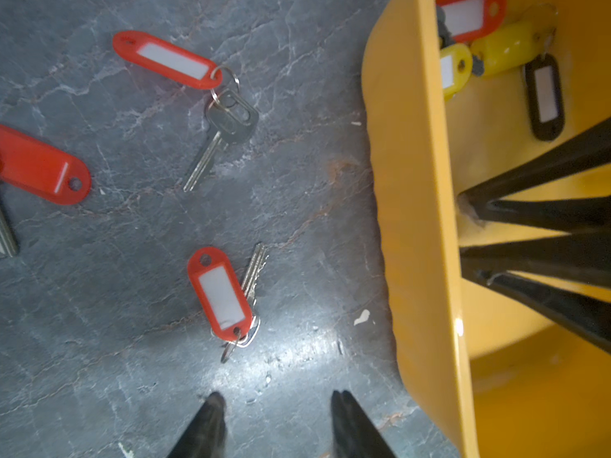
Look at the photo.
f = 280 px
Input: Suppose the gripper picks items starting from the bottom of the frame and working up. Which of the red-tagged key at (141, 48) or the red key tag at (213, 278) does it pick first?
Output: the red key tag
Input: Taking rightward in the camera view as positive, is the sideways position of the red-tagged key at (141, 48) minus that of the gripper negative or positive?
Output: negative
